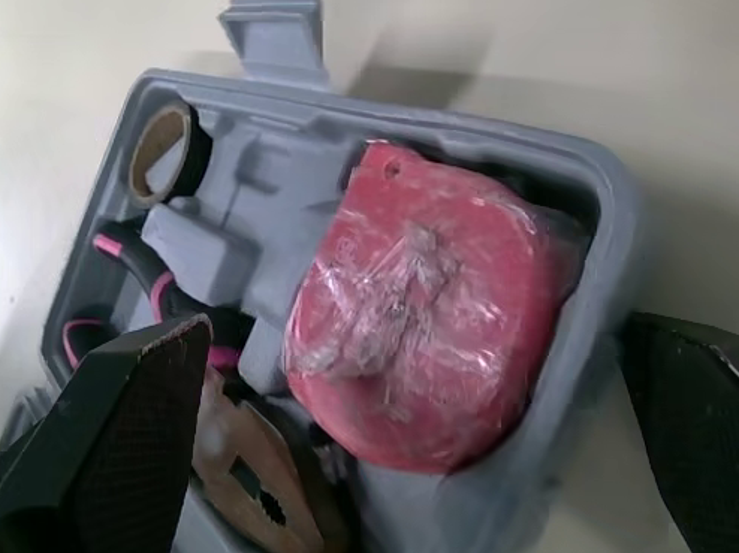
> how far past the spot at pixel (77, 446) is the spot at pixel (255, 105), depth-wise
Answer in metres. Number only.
0.096
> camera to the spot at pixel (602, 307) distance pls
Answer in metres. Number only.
0.084
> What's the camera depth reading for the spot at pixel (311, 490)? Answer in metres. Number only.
0.122
